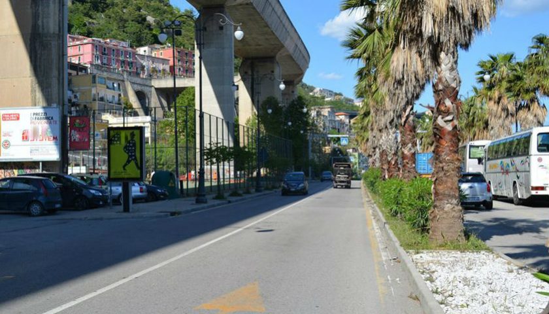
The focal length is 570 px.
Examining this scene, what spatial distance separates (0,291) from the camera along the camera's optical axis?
8516mm

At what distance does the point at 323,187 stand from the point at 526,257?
162 ft

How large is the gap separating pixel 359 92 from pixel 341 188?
2356cm

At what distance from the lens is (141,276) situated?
31.5 ft

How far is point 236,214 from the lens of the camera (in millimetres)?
24125

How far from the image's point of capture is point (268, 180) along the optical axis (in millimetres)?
60656

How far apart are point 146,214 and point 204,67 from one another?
105ft

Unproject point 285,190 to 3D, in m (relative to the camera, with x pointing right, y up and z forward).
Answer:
(0.81, -2.53, 42.47)

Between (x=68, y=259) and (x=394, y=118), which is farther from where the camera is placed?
(x=394, y=118)

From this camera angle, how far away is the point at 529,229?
17.4 meters

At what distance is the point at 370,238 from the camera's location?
15.1 metres

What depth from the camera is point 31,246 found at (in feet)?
45.7

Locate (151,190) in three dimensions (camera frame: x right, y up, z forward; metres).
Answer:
(-7.22, -1.94, 33.31)

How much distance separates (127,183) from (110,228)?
6.22m

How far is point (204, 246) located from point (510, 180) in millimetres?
23057

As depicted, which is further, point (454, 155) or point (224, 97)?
point (224, 97)

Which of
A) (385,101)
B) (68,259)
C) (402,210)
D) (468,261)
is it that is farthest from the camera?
(385,101)

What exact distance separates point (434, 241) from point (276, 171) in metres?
48.7

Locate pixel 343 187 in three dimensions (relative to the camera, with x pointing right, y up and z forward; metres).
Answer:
(7.05, -3.11, 57.78)

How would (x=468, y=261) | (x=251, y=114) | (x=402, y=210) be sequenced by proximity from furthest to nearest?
(x=251, y=114), (x=402, y=210), (x=468, y=261)

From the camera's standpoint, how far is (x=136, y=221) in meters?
20.7

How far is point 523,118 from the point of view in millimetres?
38219

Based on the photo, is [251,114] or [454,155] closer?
[454,155]
